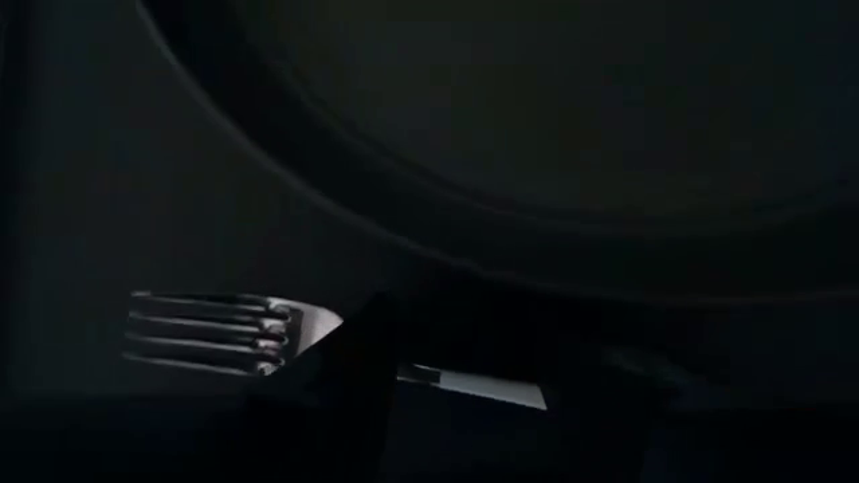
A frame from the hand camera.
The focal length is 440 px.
Distance from the end of the fingers to the fork near (208, 329), please. I need it in meters. Return JSON.
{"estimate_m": 0.074}
